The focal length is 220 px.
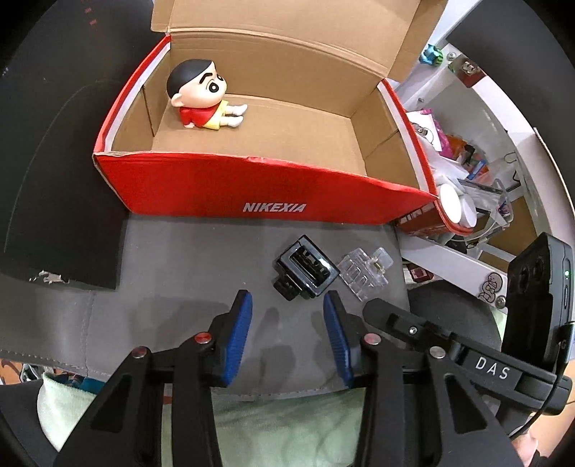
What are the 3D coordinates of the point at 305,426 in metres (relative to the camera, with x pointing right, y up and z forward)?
(0.016, -0.174, 0.154)

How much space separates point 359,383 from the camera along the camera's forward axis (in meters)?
0.064

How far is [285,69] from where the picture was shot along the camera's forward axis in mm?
237

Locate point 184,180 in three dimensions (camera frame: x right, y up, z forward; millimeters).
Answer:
(-75, 44, 143)

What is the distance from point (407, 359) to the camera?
65 millimetres

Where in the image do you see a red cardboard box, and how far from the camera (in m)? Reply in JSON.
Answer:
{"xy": [230, 194], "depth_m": 0.172}

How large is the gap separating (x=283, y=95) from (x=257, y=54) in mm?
87

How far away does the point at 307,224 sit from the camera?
25.1 centimetres

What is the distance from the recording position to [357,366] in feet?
0.217

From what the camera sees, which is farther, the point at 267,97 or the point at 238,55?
the point at 267,97

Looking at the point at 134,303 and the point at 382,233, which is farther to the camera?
the point at 382,233

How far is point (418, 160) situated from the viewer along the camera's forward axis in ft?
0.713

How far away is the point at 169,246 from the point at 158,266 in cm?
2.3

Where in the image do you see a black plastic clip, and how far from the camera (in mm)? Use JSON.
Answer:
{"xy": [306, 269], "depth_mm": 202}

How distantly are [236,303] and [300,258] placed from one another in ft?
0.347

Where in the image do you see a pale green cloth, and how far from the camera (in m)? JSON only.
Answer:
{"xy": [288, 424], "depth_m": 0.154}

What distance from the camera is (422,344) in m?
0.106

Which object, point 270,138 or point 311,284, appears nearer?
point 311,284

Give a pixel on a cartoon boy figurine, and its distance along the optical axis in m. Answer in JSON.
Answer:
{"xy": [203, 97], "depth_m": 0.191}

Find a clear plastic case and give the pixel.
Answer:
(365, 275)

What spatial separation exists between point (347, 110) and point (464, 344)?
0.369 m

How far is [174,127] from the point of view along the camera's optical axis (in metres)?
0.229
